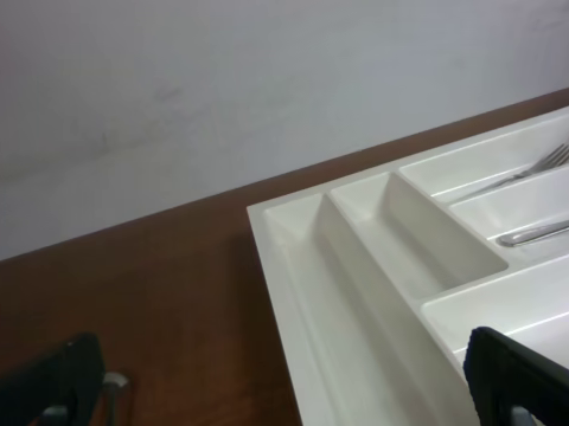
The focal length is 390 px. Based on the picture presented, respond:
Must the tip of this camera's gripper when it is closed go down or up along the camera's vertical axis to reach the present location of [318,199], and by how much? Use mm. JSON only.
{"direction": "up", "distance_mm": 49}

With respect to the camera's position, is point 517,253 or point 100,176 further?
point 100,176

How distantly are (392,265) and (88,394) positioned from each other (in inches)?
12.77

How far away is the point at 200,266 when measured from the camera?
0.453m

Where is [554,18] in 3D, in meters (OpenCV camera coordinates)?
(0.431, -0.312, 0.606)

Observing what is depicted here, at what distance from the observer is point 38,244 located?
598 millimetres

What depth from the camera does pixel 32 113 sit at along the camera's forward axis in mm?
517

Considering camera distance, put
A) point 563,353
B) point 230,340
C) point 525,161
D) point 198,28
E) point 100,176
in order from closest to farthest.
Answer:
point 563,353, point 230,340, point 525,161, point 198,28, point 100,176

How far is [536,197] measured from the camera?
36.7cm

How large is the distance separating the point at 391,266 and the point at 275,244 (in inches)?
4.54

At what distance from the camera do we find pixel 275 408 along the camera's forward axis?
27.4 cm

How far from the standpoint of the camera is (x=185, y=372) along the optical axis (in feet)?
1.059

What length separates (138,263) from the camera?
0.493 meters

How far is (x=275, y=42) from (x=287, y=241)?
0.960 feet

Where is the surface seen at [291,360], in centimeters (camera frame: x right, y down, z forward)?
(0.4, 9.2, 23.9)

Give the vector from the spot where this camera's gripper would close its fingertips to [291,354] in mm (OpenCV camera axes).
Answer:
(4, 56, 148)

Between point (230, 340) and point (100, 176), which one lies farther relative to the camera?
point (100, 176)

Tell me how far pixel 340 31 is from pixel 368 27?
42 millimetres

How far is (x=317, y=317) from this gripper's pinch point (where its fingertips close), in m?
0.254

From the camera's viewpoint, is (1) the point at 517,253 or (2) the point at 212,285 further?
(2) the point at 212,285

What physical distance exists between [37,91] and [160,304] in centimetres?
33.9

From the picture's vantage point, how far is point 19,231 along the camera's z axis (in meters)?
0.582

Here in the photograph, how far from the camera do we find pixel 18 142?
1.736 feet

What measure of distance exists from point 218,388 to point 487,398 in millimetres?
255

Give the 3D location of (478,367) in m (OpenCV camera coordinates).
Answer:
(0.045, 0.036, 0.089)

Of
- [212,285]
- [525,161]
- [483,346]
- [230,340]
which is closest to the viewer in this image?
[483,346]

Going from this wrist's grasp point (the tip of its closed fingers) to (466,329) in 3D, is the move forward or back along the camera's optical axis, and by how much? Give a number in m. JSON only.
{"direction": "forward", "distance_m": 0.180}
